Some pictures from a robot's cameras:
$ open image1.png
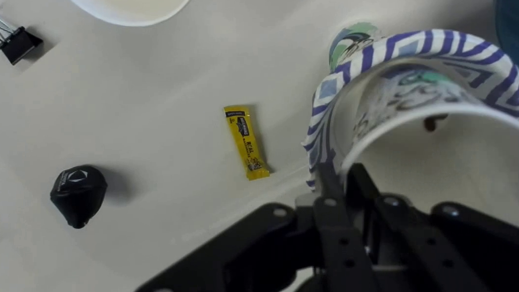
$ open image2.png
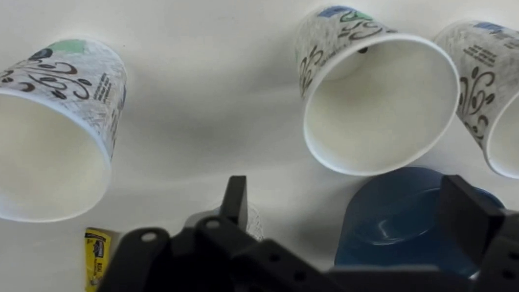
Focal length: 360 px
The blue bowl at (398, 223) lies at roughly 420 mm from the camera.
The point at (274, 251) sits 94 mm from the camera.
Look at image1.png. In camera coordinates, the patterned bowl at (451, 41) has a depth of 168 mm.
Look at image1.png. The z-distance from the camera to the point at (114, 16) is 217 mm.
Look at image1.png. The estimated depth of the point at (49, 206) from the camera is 490 mm.
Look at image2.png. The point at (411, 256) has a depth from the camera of 423 mm.
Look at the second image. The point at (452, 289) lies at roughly 87 mm from the camera.
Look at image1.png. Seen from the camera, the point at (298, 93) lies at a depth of 384 mm.
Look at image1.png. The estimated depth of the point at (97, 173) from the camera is 437 mm.
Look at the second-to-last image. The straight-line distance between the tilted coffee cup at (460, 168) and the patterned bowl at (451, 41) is 71 mm.
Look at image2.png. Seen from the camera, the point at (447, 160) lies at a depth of 372 mm.
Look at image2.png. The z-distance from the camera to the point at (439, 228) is 421 mm.
